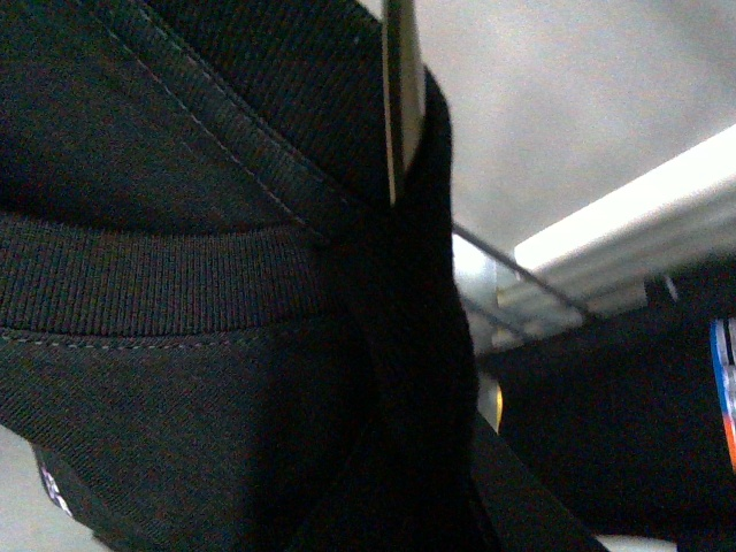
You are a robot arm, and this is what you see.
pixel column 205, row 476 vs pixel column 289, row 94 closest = pixel column 289, row 94
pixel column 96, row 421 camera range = 92 mm
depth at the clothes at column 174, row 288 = 88 mm
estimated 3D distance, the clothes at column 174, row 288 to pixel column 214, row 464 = 37 mm
